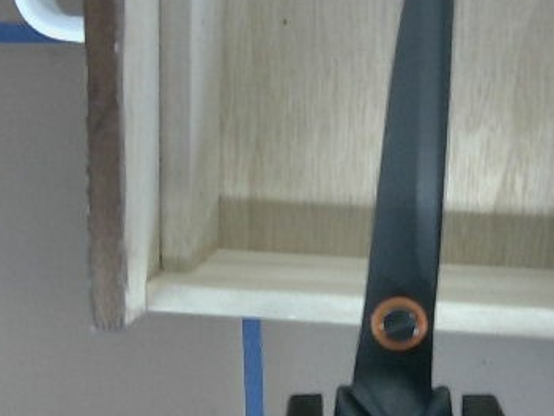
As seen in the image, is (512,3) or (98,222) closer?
(98,222)

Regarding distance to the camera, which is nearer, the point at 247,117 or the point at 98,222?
the point at 98,222

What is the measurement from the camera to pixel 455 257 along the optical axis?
252mm

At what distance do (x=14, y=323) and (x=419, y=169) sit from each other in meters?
0.312

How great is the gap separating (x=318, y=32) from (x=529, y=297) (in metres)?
0.113

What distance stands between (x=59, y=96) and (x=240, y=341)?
154mm

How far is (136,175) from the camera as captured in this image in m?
0.207

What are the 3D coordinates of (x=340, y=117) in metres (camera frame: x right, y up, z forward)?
(0.022, 0.031, 0.253)

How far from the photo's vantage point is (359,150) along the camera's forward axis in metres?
0.254

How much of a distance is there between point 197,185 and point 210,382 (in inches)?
7.26

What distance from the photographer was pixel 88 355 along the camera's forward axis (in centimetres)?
39.2

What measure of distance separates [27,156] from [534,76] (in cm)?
25.4

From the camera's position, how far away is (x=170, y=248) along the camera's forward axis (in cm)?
23.0

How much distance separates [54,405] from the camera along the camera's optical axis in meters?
0.397

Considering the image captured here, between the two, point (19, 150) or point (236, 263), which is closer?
point (236, 263)

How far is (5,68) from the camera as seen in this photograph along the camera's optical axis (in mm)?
375

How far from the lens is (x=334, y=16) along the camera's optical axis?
249mm

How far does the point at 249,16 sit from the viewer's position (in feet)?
0.829

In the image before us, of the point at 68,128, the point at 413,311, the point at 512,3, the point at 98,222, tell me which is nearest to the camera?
the point at 413,311

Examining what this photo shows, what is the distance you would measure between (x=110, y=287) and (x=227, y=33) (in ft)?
0.323

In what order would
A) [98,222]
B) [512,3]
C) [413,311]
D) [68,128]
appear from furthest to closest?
[68,128] → [512,3] → [98,222] → [413,311]

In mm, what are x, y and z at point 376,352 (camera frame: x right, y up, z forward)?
(19, -28, 138)

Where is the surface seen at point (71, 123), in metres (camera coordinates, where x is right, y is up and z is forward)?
(-0.102, 0.042, 0.376)
